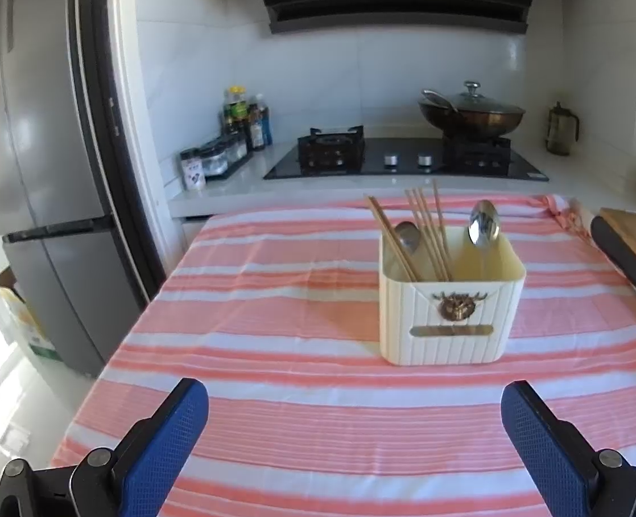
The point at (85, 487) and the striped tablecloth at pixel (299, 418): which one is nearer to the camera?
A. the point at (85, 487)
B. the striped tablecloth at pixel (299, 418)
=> A.
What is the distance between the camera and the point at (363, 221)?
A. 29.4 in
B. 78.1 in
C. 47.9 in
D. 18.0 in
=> A.
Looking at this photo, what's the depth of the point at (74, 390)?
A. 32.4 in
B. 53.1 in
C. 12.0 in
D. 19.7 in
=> B.
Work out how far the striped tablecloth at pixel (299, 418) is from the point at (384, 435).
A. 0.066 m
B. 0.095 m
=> B.
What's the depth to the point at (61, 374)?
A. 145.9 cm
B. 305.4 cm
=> A.
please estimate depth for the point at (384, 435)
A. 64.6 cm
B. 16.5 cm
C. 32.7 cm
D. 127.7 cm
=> C.
